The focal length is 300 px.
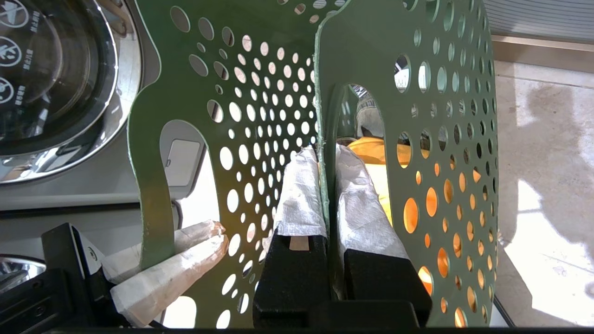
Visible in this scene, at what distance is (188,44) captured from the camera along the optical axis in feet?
0.645

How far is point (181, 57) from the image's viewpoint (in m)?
0.193

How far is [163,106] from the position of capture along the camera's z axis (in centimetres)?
17.8
